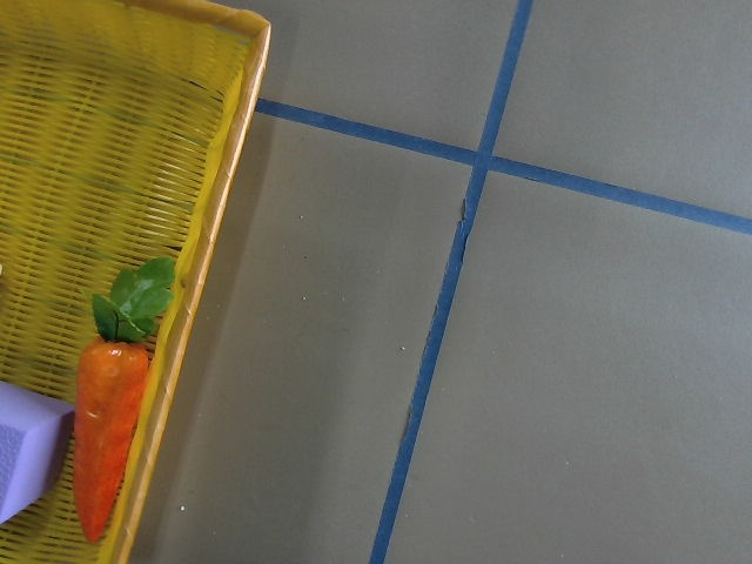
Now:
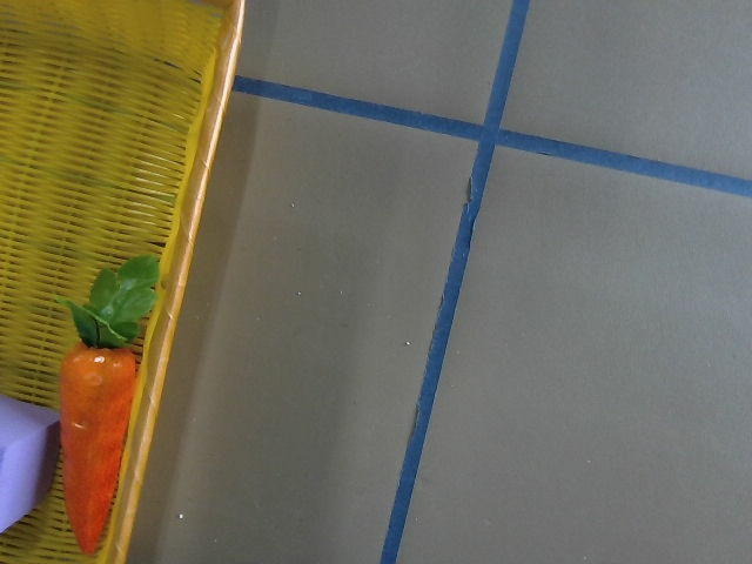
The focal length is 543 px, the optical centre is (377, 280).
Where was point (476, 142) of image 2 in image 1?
[470, 167]
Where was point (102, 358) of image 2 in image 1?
[119, 352]
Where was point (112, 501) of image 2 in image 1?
[117, 491]
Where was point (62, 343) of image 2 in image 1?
[78, 338]
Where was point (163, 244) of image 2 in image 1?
[180, 249]
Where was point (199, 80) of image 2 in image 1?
[221, 99]
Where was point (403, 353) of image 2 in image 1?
[399, 357]
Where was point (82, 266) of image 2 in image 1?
[102, 266]
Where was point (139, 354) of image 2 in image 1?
[151, 351]
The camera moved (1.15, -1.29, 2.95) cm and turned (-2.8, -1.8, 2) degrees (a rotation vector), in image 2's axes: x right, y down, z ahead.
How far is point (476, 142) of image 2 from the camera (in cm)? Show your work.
Match in image 1: (470, 167)
Lens distortion: small
With the camera's turn undone = (470, 167) rotated by (2.8, 1.8, -2) degrees = (484, 135)
Parallax in x = 484 − 476 = 8 px, too small to triangulate
Estimated depth ≈ 34.3 cm
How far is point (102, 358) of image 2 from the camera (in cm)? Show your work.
Match in image 1: (119, 352)
Lens distortion: small
With the camera's turn undone = (119, 352) rotated by (2.8, 1.8, -2) degrees = (143, 333)
Parallax in x = 143 − 102 = 41 px
Pixels from centre = 143 − 377 = -234 px
Depth = (focal length × move right − pixels from centre × move ahead) ÷ parallax = (543 × 1.15 − (-234) × 2.95) ÷ 41 = (624.45 − (-690.3)) ÷ 41 = 1314.75 ÷ 41 = 32.1 cm
